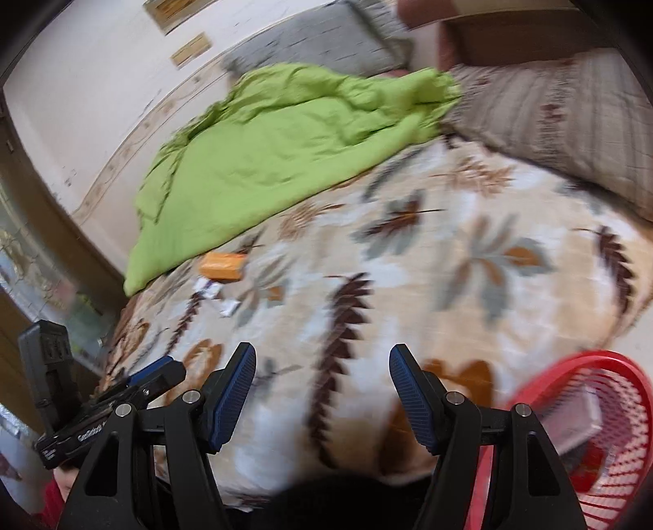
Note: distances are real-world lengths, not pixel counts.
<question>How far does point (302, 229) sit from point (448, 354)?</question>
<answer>37.6 cm</answer>
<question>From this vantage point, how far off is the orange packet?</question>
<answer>47.1 cm</answer>
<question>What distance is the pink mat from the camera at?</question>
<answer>Not visible</answer>
